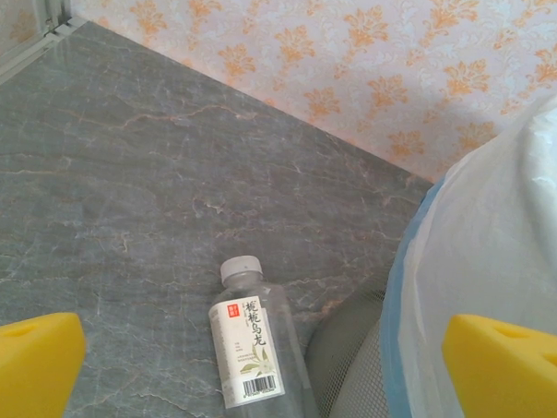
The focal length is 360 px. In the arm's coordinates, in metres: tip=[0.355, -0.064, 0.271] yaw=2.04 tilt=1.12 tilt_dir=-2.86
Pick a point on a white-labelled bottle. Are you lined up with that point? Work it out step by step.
White-labelled bottle: pixel (249, 344)
Spot straight below the gripper: below the image
Gap right in the image ≈ 0.064 m
Gap up in the image ≈ 0.053 m
Image right, in the arm's axes = (cos(yaw), sin(yaw)) = (cos(2.04), sin(2.04)) = (-0.452, 0.892)
Image up, in the arm's axes = (-sin(yaw), cos(yaw)) = (-0.892, -0.452)
Move = gap right × image right + gap up × image up = 0.064 × (-0.452, 0.892) + 0.053 × (-0.892, -0.452) = (-0.076, 0.033) m
Goal = tip + move = (0.355, -0.064) + (-0.076, 0.033) = (0.279, -0.031) m
Distance to move = √((-0.076)² + 0.033²) = 0.083 m
Lined up (within 0.02 m)? 0.083 ≥ 0.02, so no
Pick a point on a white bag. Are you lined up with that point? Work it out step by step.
White bag: pixel (484, 252)
Spot straight below the gripper: below the image
Gap right in the image ≈ 0.108 m
Gap up in the image ≈ 0.048 m
Image right, in the arm's axes = (cos(yaw), sin(yaw)) = (cos(2.04), sin(2.04)) = (-0.452, 0.892)
Image up, in the arm's axes = (-sin(yaw), cos(yaw)) = (-0.892, -0.452)
Move = gap right × image right + gap up × image up = 0.108 × (-0.452, 0.892) + 0.048 × (-0.892, -0.452) = (-0.092, 0.075) m
Goal = tip + move = (0.355, -0.064) + (-0.092, 0.075) = (0.263, 0.011) m
Distance to move = √((-0.092)² + 0.075²) = 0.119 m
Lined up (within 0.02 m)? 0.119 ≥ 0.02, so no
